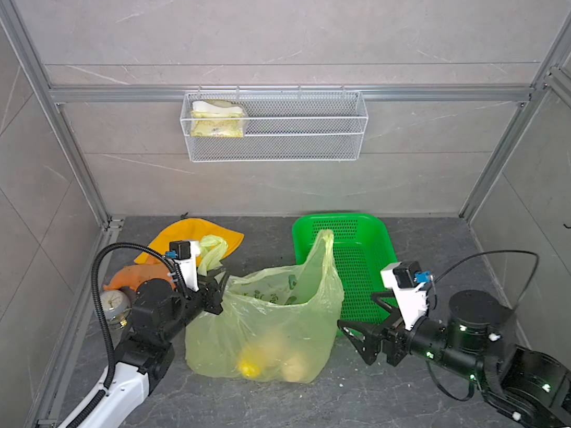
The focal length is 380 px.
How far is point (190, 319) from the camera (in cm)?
67.8
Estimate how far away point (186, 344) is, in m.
0.800
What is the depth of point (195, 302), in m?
0.683
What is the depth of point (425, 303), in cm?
53.0
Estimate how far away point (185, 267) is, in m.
0.678
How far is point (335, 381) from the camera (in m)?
0.891
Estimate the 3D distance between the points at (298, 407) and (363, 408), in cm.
14.5
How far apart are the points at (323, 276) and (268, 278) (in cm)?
16.0
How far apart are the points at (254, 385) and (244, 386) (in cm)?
2.4
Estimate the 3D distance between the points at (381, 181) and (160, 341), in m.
0.839
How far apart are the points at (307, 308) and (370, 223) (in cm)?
49.3
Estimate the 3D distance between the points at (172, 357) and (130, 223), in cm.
71.0
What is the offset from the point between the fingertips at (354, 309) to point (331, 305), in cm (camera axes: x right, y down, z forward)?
-2.7, 0.3, 7.0
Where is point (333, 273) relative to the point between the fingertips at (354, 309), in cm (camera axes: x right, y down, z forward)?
-2.6, -5.7, 4.9
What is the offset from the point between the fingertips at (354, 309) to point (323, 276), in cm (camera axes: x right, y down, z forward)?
-4.5, -5.0, 4.9
